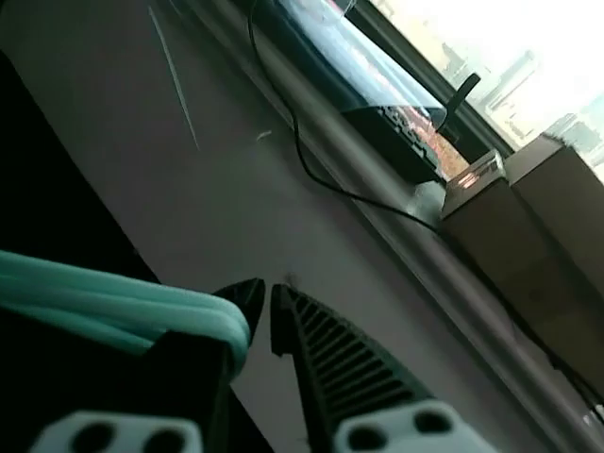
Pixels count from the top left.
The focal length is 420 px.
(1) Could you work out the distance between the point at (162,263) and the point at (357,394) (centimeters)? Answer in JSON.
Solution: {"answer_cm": 36.1}
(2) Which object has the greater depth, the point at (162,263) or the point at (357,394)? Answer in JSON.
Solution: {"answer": "point at (162,263)"}
